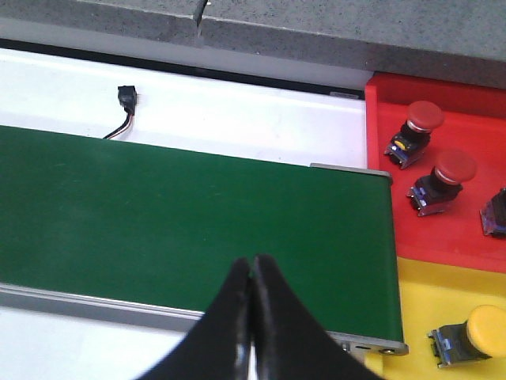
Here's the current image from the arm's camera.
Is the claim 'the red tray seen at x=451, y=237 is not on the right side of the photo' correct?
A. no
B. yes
A
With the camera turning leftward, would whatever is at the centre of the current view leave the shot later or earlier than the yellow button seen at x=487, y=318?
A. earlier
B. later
B
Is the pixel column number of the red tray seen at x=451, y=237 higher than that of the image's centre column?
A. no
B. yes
B
